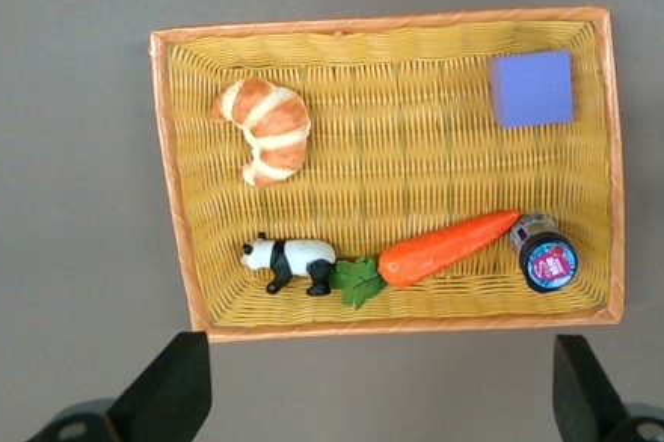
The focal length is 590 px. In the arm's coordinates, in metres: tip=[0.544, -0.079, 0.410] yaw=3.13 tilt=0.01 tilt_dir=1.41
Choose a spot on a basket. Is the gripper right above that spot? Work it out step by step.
Basket: pixel (411, 156)
Going straight down, the gripper lands at: (409, 169)
Offset right in the picture ≈ 0.003 m
Offset up in the picture ≈ 0.013 m
Picture right, in the arm's axes = (cos(yaw), sin(yaw)) = (cos(3.13), sin(3.13)) = (-1.000, 0.012)
Picture up, in the arm's axes = (-sin(yaw), cos(yaw)) = (-0.012, -1.000)
Move = offset right × picture right + offset up × picture up = 0.003 × (-1.000, 0.012) + 0.013 × (-0.012, -1.000) = (-0.003, -0.013) m
Target = tip + move = (0.544, -0.079) + (-0.003, -0.013) = (0.541, -0.092) m
Length of the move = √((-0.003)² + (-0.013)²) = 0.013 m
Lined up (within 0.02 m)? 0.013 < 0.02, so yes
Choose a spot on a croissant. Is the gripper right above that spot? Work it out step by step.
Croissant: pixel (270, 115)
Going straight down, the gripper lands at: (409, 169)
Offset right in the picture ≈ -0.120 m
Offset up in the picture ≈ 0.058 m
Picture right, in the arm's axes = (cos(yaw), sin(yaw)) = (cos(3.13), sin(3.13)) = (-1.000, 0.012)
Picture up, in the arm's axes = (-sin(yaw), cos(yaw)) = (-0.012, -1.000)
Move = offset right × picture right + offset up × picture up = -0.120 × (-1.000, 0.012) + 0.058 × (-0.012, -1.000) = (0.119, -0.059) m
Target = tip + move = (0.544, -0.079) + (0.119, -0.059) = (0.663, -0.138) m
Length of the move = √(0.119² + (-0.059)²) = 0.133 m
Lined up (within 0.02 m)? 0.133 ≥ 0.02, so no
